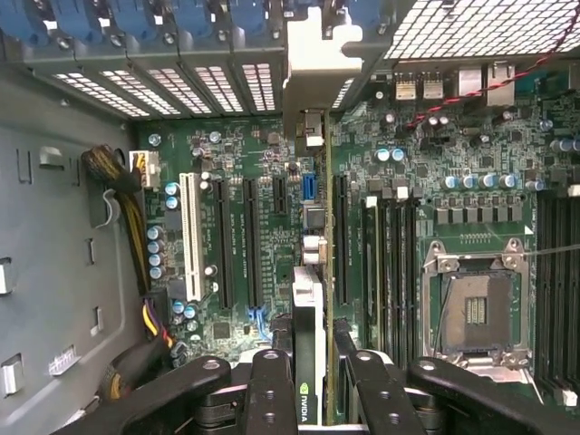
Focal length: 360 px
* **which nearer the spot at pixel (61, 272) or the spot at pixel (284, 362):** The spot at pixel (284, 362)
* **camera-to-spot at pixel (151, 145) distance:** 245 millimetres
* **true distance the spot at pixel (61, 272) to the spot at pixel (284, 362):** 124 millimetres
* **camera range to the spot at pixel (507, 270):** 250 millimetres
